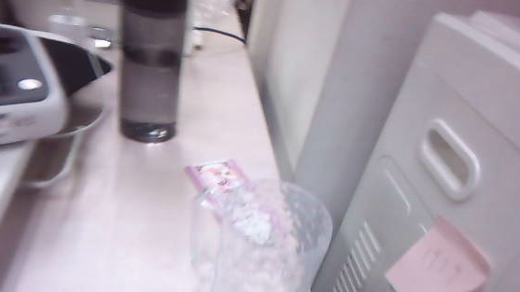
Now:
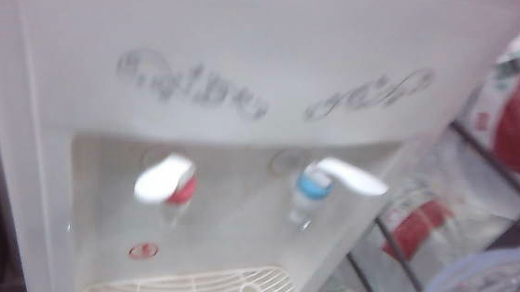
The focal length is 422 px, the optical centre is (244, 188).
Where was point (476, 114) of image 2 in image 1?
out of view
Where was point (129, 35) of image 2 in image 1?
out of view
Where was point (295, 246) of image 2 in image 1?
out of view
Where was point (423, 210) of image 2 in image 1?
out of view
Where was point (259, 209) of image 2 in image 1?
out of view
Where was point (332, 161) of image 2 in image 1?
out of view
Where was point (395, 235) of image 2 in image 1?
out of view
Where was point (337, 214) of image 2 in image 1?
out of view
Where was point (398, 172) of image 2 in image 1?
out of view
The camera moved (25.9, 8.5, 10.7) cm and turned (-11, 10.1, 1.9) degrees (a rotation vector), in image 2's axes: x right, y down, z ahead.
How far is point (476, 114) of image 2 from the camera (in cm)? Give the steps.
In image 1: out of view, so can't triangulate
Depth ≈ 50.1 cm
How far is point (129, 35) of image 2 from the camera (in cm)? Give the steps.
In image 1: out of view, so can't triangulate
Depth ≈ 19.6 cm
